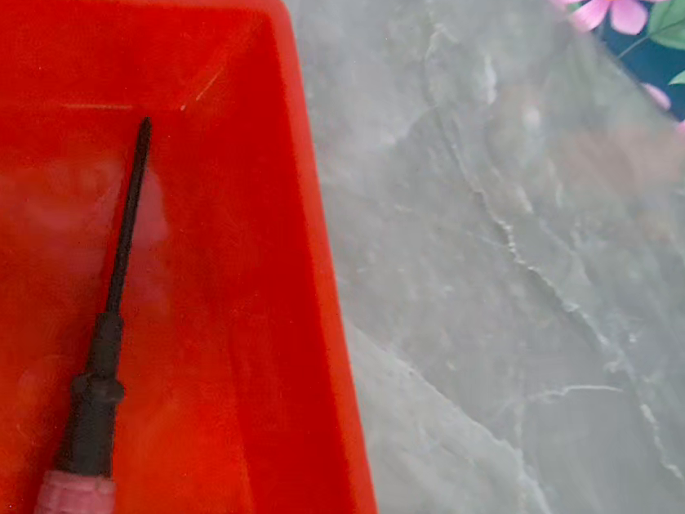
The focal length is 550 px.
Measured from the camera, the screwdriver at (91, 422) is 13.9 cm away.
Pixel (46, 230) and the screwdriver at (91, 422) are 5.6 cm apart.
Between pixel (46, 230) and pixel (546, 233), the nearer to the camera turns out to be pixel (46, 230).
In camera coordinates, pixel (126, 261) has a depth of 16.0 cm.
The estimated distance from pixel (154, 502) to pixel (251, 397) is 4.1 cm.
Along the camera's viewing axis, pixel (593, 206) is 32.9 cm out.
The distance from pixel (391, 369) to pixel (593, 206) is 16.1 cm.
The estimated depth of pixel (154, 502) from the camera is 15.8 cm.
